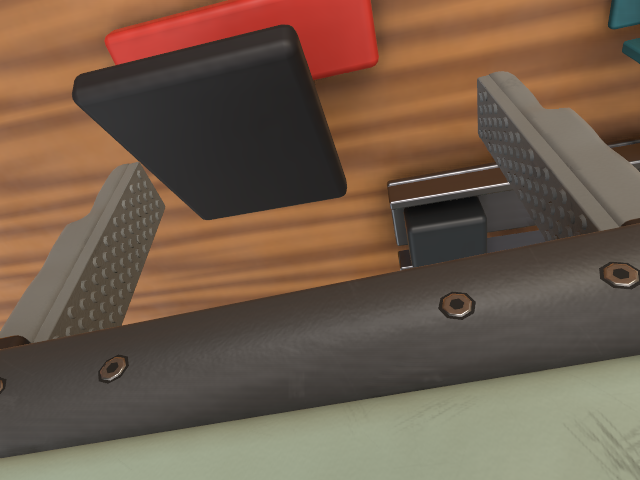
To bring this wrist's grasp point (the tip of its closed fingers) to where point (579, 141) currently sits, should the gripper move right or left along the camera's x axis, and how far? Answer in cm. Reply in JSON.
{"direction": "right", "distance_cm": 6.2}

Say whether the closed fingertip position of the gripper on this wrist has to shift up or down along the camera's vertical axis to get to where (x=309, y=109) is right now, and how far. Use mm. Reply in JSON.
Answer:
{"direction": "up", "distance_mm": 34}

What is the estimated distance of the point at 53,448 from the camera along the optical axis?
6.0 cm

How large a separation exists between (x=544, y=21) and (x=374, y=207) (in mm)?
185

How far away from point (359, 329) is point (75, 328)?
75 mm

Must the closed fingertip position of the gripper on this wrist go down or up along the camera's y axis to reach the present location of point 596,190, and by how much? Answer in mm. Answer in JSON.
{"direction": "down", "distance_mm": 21}

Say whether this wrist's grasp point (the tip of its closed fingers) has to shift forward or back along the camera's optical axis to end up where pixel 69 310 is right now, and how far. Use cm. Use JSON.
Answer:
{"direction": "back", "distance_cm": 4.7}

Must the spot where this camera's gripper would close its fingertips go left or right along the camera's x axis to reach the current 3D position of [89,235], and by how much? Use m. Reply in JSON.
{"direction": "left", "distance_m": 0.058}

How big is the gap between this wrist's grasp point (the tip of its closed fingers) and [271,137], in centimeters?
9.7

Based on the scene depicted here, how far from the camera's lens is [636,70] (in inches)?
12.51

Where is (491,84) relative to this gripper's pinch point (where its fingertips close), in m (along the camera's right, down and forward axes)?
(0.054, -0.014, -0.020)

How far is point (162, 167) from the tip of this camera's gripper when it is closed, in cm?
14.1

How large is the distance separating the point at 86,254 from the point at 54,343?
0.05 meters

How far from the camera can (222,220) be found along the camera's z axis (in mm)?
416

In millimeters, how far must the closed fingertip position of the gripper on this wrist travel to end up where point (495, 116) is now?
59

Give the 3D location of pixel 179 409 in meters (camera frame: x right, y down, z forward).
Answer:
(-0.018, 0.022, 0.058)

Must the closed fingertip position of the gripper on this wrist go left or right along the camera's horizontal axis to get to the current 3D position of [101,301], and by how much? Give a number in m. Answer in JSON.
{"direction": "left", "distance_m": 0.052}

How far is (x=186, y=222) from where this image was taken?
419 mm

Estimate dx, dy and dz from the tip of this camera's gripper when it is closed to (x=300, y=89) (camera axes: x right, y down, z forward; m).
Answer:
(-0.005, -0.039, 0.060)

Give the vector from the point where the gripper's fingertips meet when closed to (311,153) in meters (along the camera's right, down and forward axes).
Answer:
(-0.001, -0.019, 0.108)
